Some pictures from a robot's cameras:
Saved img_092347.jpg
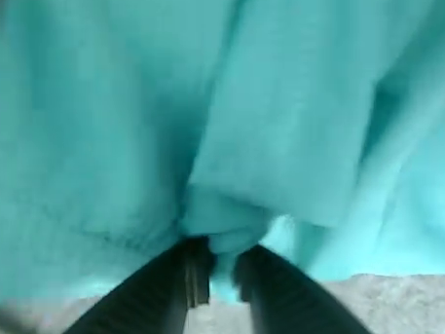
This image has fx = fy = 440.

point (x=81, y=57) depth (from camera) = 3.9 inches
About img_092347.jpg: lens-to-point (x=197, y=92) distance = 4.3 inches
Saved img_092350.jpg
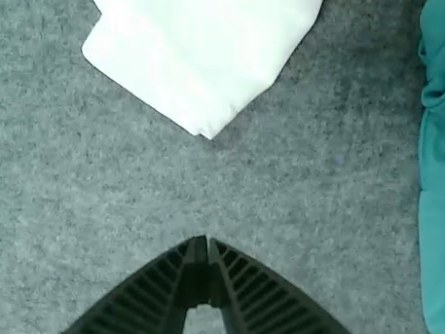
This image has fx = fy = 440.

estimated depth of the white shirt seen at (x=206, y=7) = 8.7 inches
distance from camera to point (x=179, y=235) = 10.1 inches
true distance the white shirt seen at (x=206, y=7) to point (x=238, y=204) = 4.2 inches
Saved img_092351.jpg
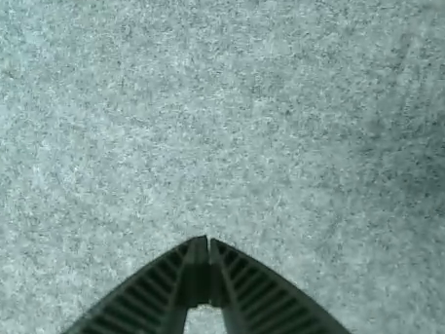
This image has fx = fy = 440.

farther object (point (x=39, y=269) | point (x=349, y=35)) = point (x=39, y=269)
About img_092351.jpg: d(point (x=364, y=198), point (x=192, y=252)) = 4.9 inches
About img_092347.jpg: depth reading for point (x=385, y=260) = 5.5 inches
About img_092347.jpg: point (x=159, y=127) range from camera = 4.3 inches
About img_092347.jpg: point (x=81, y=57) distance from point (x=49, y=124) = 0.7 inches
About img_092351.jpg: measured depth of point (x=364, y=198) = 8.6 inches
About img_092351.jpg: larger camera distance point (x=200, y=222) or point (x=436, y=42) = point (x=200, y=222)
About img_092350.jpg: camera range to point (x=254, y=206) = 9.7 inches
